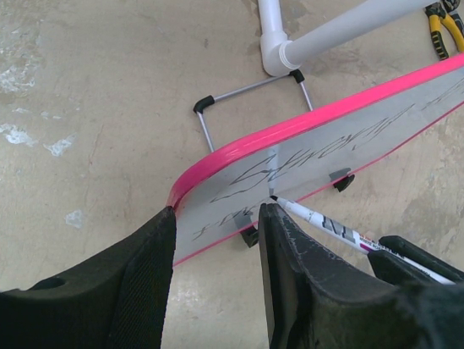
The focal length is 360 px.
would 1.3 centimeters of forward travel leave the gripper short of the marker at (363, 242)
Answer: yes
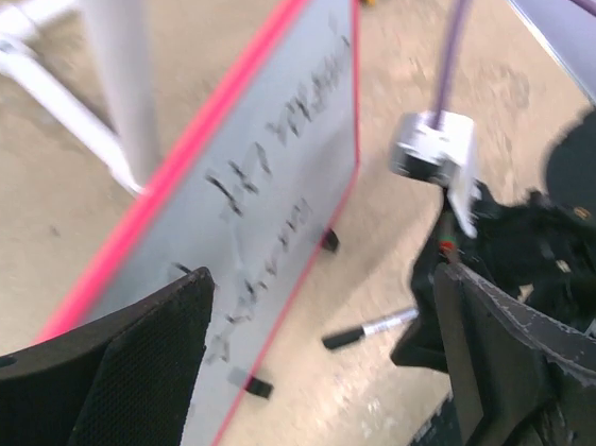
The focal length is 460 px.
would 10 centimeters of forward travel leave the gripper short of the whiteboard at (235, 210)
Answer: no
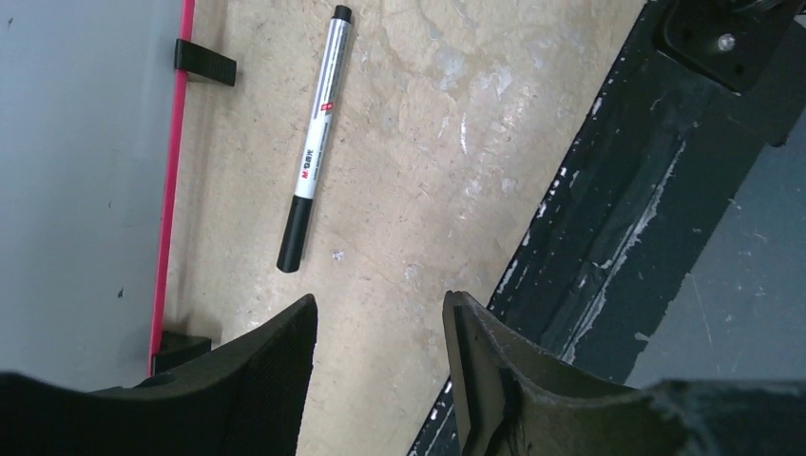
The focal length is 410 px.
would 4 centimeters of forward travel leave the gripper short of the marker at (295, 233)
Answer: yes
